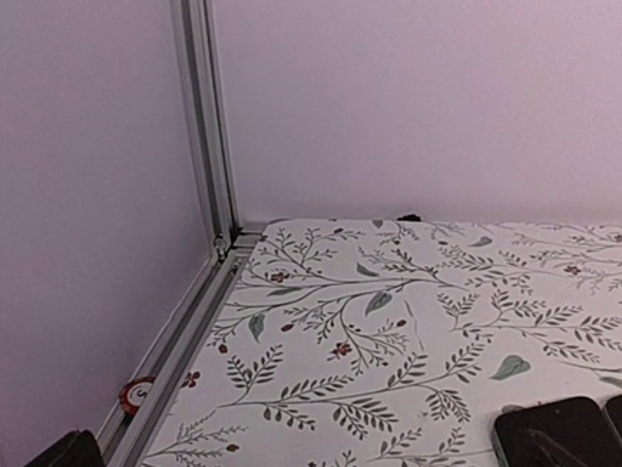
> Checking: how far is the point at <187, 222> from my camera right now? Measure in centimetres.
The point at <187, 222> lies at roughly 48.0 centimetres from the camera.
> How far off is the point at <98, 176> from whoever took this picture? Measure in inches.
The range from the camera to the point at <98, 176> is 13.0 inches.
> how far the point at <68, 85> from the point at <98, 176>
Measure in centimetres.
The direct distance between the point at <68, 85> and the point at <98, 176> works out to 7.2 centimetres.
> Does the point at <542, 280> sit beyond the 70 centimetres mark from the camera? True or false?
false
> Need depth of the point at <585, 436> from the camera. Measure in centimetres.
The camera sees the point at <585, 436> at a depth of 23.0 centimetres.
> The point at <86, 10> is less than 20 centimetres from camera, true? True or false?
false
